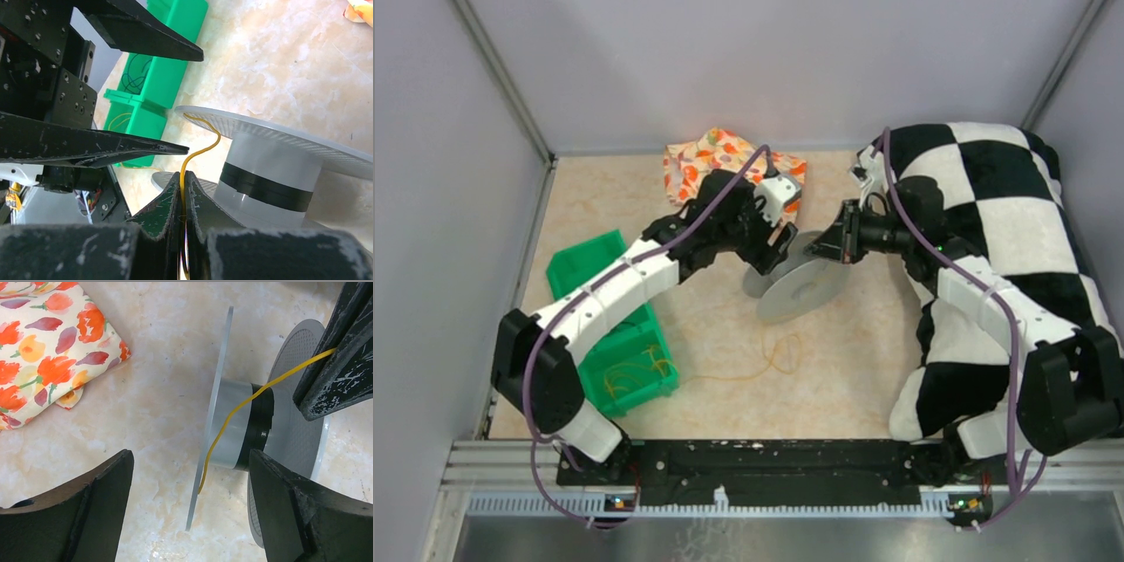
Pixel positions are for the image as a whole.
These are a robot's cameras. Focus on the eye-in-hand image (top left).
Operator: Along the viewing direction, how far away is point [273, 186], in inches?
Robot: 7.4 in.
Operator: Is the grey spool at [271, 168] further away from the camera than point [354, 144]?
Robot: No.
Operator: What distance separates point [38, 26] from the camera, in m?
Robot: 0.132 m.
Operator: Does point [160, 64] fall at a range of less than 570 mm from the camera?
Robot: Yes.
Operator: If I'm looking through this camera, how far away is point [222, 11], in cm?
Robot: 47.2 cm.
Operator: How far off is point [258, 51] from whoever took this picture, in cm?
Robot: 39.6 cm.
